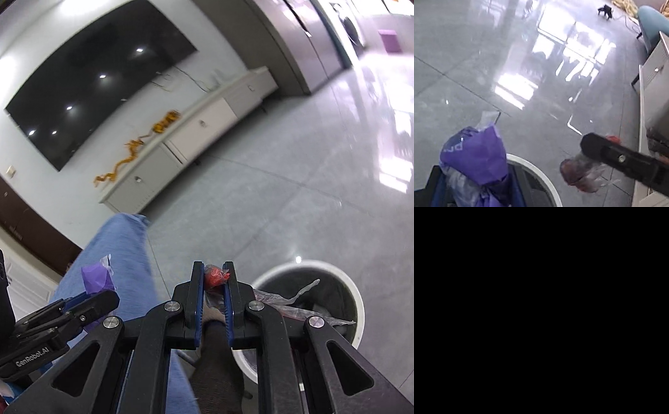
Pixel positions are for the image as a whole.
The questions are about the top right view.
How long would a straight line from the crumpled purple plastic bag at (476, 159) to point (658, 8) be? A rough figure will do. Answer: approximately 3.98 m
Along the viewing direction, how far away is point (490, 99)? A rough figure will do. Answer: approximately 0.86 m
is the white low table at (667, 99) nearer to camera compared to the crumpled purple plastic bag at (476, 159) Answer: no
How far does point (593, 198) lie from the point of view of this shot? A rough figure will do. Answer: approximately 0.76 m
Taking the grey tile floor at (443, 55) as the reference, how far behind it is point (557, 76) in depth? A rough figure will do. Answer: approximately 0.23 m
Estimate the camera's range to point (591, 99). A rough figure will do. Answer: approximately 1.16 m
